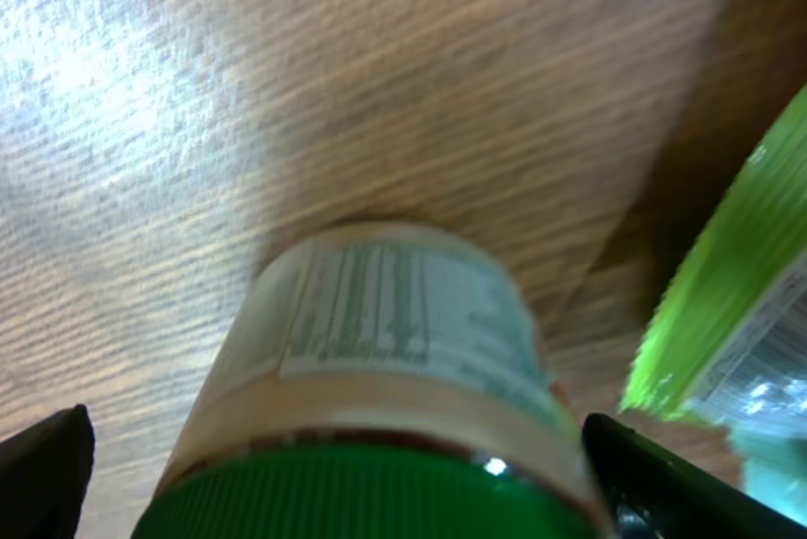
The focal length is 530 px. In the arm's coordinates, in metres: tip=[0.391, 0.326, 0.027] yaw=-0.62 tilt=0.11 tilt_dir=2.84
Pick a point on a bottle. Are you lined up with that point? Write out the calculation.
Bottle: pixel (380, 343)
Spot straight below the gripper: (350, 319)
Offset right in the image ≈ 0.008 m
Offset up in the image ≈ 0.024 m (measured parallel to the ground, though from here the point appears below the landing spot)
Image right, in the arm's axes = (cos(yaw), sin(yaw)) = (cos(-0.62), sin(-0.62)) = (0.814, -0.581)
Image up, in the arm's axes = (-sin(yaw), cos(yaw)) = (0.581, 0.814)
Move = offset right × image right + offset up × image up = 0.008 × (0.814, -0.581) + 0.024 × (0.581, 0.814) = (0.020, 0.015) m
Target = tip + move = (0.391, 0.326) + (0.020, 0.015) = (0.411, 0.341) m
Distance to move = √(0.020² + 0.015²) = 0.025 m
Lined up (within 0.02 m)? 0.025 ≥ 0.02, so no
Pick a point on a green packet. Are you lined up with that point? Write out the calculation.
Green packet: pixel (748, 261)
Spot straight below the gripper: (350, 319)
Offset right in the image ≈ 0.071 m
Offset up in the image ≈ 0.030 m
Image right, in the arm's axes = (cos(yaw), sin(yaw)) = (cos(-0.62), sin(-0.62)) = (0.814, -0.581)
Image up, in the arm's axes = (-sin(yaw), cos(yaw)) = (0.581, 0.814)
Move = offset right × image right + offset up × image up = 0.071 × (0.814, -0.581) + 0.030 × (0.581, 0.814) = (0.075, -0.017) m
Target = tip + move = (0.391, 0.326) + (0.075, -0.017) = (0.466, 0.309) m
Distance to move = √(0.075² + (-0.017)²) = 0.077 m
Lined up (within 0.02 m)? 0.077 ≥ 0.02, so no
